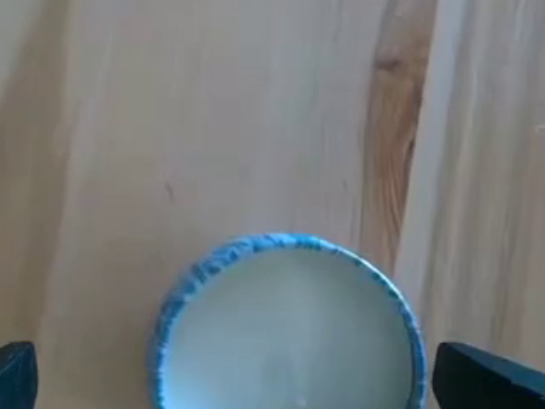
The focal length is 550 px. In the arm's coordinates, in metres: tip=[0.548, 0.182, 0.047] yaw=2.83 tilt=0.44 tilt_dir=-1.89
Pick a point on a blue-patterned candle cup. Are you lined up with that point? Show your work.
Blue-patterned candle cup: at (288, 375)
Going straight down, the gripper lands at: (244, 358)
Gap right in the image ≈ 0.010 m
Gap up in the image ≈ -0.004 m
Image right, in the arm's axes = (cos(yaw), sin(yaw)) = (cos(2.83), sin(2.83)) = (-0.952, 0.307)
Image up, in the arm's axes = (-sin(yaw), cos(yaw)) = (-0.307, -0.952)
Move = gap right * image right + gap up * image up = 0.010 * (-0.952, 0.307) + (-0.004) * (-0.307, -0.952) = (-0.008, 0.007) m
Goal = tip + move = (0.548, 0.182) + (-0.008, 0.007) = (0.540, 0.189) m
Distance to move = sqrt((-0.008)^2 + 0.007^2) = 0.011 m
Lined up (within 0.02 m)? 0.011 < 0.02, so yes
